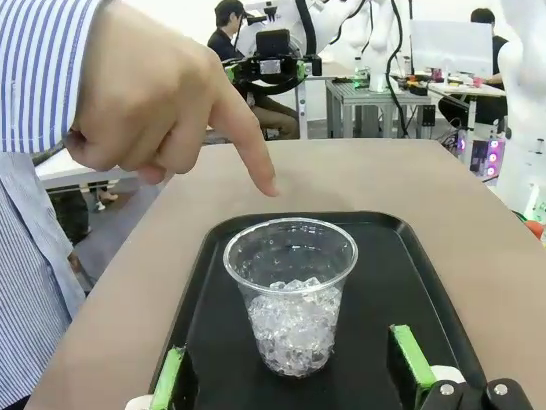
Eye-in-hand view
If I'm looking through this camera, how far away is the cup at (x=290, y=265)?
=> 11.6 in
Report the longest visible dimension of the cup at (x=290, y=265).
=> 4.6 in
